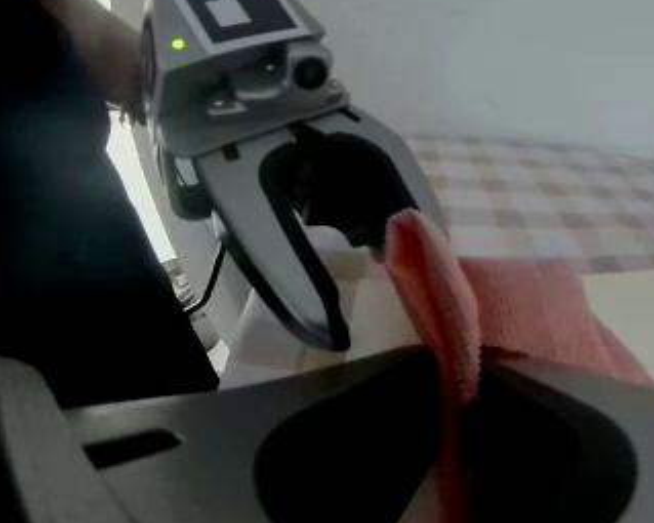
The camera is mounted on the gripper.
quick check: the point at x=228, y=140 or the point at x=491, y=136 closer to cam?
point at x=228, y=140
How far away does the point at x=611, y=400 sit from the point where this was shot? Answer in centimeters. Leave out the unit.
5.4
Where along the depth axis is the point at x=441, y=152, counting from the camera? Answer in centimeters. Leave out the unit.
40.0
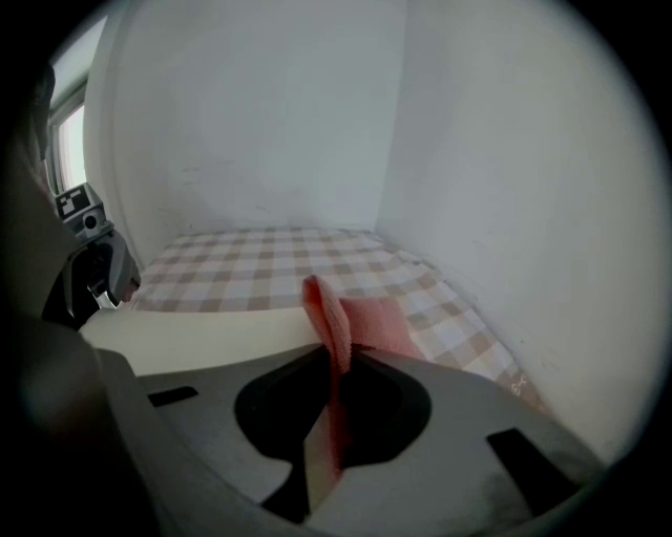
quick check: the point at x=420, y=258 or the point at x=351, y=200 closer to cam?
point at x=420, y=258
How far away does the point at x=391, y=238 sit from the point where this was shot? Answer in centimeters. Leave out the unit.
54.0
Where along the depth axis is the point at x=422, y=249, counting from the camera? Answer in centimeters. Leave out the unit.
41.2
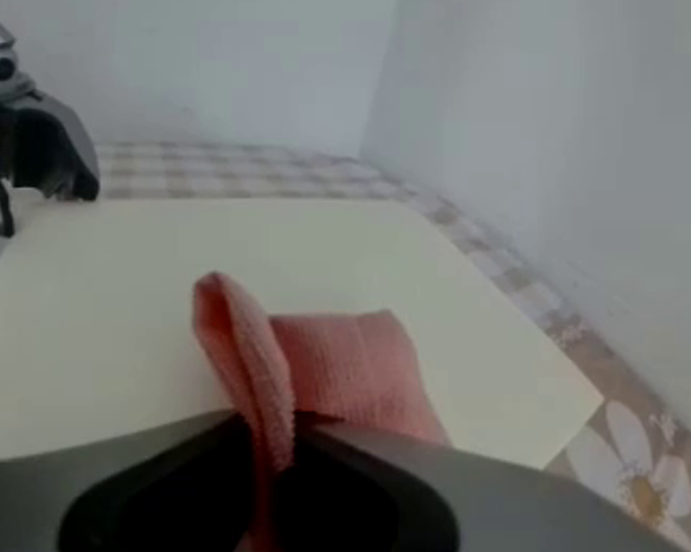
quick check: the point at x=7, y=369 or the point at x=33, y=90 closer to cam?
point at x=7, y=369
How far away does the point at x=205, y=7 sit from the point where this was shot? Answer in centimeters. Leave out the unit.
43.0
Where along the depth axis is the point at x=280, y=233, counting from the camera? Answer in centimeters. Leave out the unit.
22.5
